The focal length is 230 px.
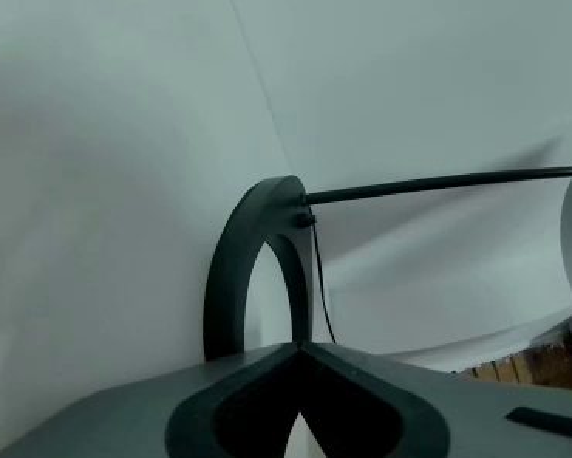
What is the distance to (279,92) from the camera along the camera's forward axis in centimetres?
21.8

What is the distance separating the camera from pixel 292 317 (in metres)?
0.192

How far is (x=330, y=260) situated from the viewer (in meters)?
0.412

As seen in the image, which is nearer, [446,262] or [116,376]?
[116,376]

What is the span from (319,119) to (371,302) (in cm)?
37.2

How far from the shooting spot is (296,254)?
18.1cm

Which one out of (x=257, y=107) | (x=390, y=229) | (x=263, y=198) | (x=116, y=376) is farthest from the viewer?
(x=390, y=229)

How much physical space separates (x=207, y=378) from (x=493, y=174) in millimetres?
249

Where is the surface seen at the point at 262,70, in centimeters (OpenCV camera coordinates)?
(-2.5, -15.6, 20.3)

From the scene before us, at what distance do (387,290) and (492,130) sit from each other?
0.351 metres

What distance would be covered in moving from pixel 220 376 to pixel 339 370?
1.65 inches

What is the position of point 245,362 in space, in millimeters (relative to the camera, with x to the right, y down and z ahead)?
(-16, 52, 83)

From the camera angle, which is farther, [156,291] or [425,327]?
[425,327]

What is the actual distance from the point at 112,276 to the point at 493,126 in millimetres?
367

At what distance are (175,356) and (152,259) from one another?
0.037 m

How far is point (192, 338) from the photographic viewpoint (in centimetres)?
8.6

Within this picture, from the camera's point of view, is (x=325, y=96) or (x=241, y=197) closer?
(x=241, y=197)

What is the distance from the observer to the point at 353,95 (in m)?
0.214

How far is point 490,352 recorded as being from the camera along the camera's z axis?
0.401 metres

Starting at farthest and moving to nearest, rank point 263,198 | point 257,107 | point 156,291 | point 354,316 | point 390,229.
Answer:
point 354,316
point 390,229
point 257,107
point 263,198
point 156,291

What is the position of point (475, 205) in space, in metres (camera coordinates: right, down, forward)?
(0.293, -0.038, 0.299)

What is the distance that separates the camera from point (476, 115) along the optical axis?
20.7 centimetres

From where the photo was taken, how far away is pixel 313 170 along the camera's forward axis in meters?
0.286
